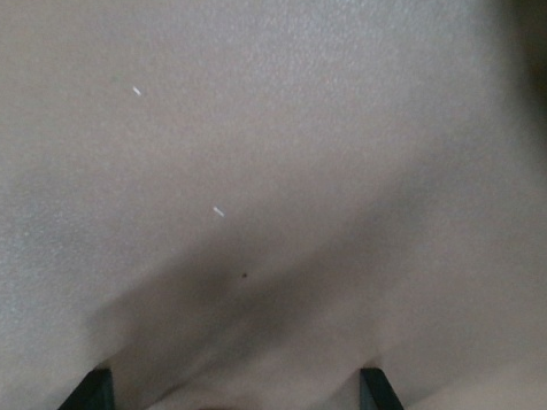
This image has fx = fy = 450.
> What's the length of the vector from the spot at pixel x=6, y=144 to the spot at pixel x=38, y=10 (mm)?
I'd say 39 millimeters.
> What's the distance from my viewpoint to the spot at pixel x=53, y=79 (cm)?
Close to 12.7 centimeters.
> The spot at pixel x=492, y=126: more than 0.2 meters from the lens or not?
No
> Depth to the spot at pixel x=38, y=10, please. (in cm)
The depth is 12.4 centimeters.
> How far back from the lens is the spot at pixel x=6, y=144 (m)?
0.130 meters.
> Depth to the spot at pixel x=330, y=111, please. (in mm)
About 129 millimeters.
